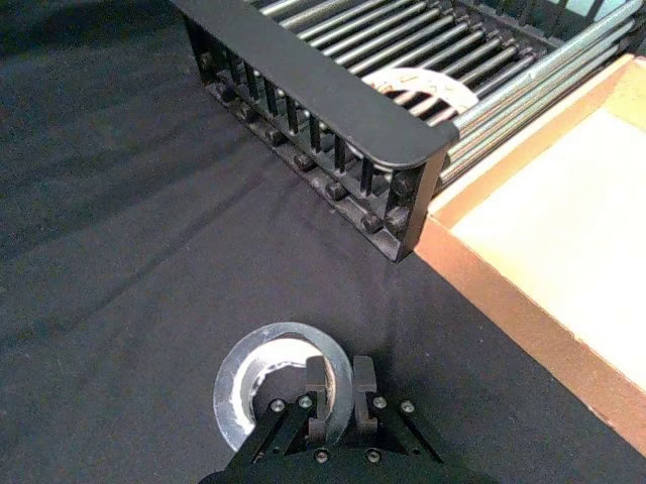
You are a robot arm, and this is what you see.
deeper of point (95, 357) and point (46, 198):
point (46, 198)
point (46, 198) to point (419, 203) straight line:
9.5 inches
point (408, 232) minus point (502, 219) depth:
-1.4 inches
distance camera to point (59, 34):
14.6 inches
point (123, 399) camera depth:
7.5 inches
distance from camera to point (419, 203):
7.1 inches
